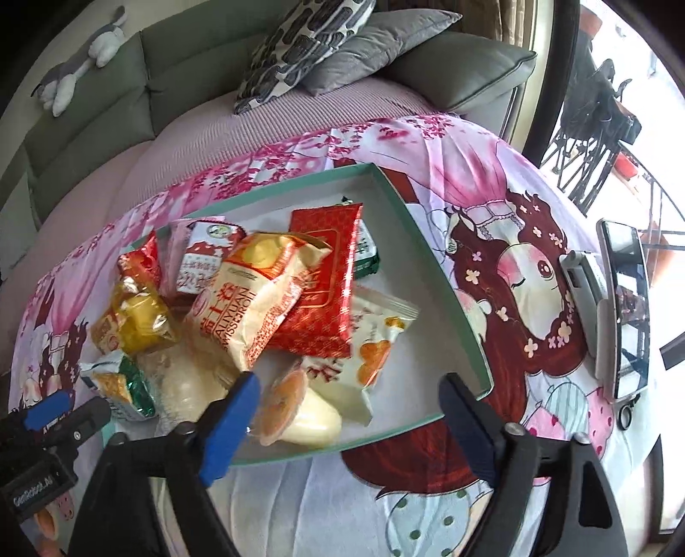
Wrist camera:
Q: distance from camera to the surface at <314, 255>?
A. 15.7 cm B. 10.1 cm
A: A.
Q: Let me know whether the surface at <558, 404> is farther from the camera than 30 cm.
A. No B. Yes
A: A.
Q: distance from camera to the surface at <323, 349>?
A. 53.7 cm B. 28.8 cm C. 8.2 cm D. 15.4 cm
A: D.
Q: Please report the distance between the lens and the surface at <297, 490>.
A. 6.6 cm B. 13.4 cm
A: B.
